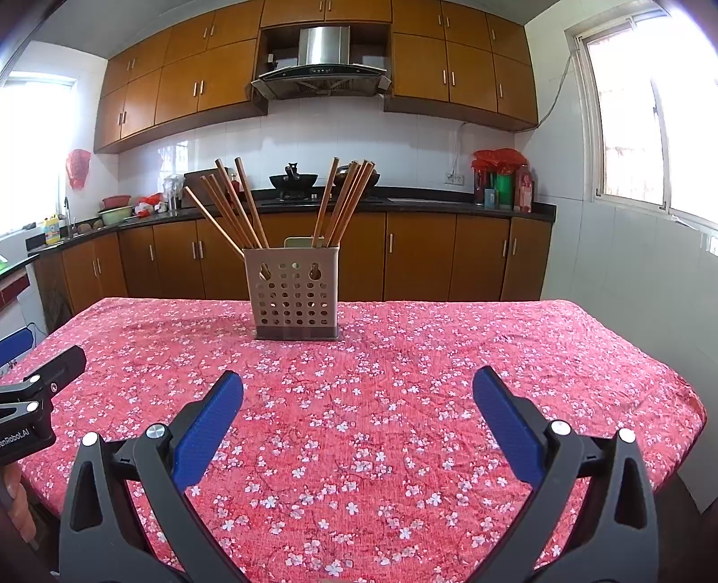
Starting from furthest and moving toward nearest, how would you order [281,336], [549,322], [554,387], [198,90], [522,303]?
[198,90]
[522,303]
[549,322]
[281,336]
[554,387]

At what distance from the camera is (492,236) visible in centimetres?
156.8

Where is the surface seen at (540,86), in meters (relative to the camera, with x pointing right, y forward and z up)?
(1.364, 1.300, 1.541)

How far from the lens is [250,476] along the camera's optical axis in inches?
7.35

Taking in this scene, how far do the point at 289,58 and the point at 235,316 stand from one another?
7.254 ft

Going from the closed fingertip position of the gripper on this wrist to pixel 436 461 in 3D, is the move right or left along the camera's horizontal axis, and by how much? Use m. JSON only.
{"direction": "right", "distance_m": 0.069}

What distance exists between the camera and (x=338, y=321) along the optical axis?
1.554ft

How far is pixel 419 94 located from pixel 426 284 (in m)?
1.251

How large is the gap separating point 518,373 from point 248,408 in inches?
13.48

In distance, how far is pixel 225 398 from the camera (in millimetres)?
92

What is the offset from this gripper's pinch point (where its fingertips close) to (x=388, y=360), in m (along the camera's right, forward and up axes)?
(0.040, 0.239, -0.057)

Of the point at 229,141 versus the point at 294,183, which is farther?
the point at 229,141

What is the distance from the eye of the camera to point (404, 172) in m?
1.959

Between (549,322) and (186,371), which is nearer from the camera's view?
(186,371)

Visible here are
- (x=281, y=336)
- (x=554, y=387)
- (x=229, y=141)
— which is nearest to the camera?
(x=554, y=387)

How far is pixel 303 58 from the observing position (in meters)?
1.350

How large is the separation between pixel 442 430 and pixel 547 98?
225.4 cm

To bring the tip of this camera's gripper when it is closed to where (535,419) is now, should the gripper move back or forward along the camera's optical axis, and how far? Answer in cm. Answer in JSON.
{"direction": "back", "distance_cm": 6.1}

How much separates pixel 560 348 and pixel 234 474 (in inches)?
19.89

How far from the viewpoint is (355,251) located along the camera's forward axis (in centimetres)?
157.6

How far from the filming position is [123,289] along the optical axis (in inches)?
60.37

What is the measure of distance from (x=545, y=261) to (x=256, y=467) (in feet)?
6.741

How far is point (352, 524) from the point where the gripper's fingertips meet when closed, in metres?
0.141

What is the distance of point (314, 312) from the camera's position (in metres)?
0.400

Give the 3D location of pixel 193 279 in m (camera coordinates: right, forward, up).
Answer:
(-1.080, 1.584, 0.080)

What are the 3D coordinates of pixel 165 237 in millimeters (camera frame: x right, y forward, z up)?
(-1264, 1478, 357)

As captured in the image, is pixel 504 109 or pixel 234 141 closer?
pixel 504 109
